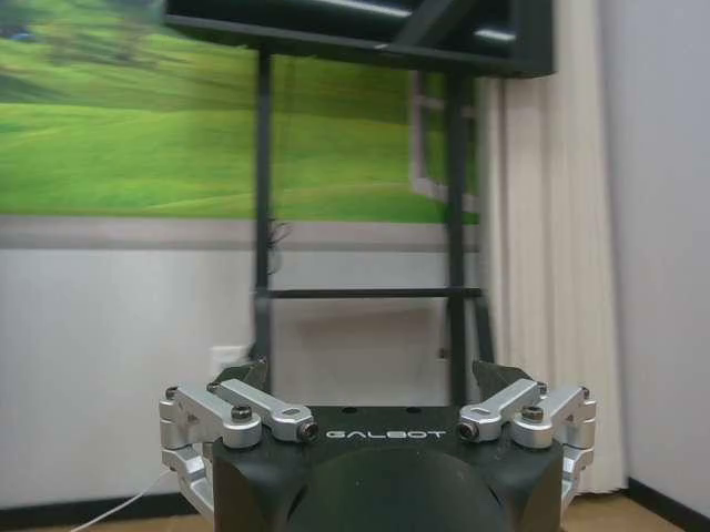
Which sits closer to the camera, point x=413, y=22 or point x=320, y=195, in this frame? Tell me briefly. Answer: Point x=413, y=22.
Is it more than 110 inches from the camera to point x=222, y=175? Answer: Nope.
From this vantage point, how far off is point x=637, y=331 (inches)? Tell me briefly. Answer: 45.7 inches, roughly.
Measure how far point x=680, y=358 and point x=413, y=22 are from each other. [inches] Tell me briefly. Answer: Roughly 40.9 inches in a straight line.
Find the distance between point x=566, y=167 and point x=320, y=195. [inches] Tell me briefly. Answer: It comes to 27.0 inches.
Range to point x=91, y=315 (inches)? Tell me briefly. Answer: I'd estimate 42.6 inches.
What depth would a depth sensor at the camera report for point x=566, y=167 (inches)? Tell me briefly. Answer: Approximately 46.9 inches.
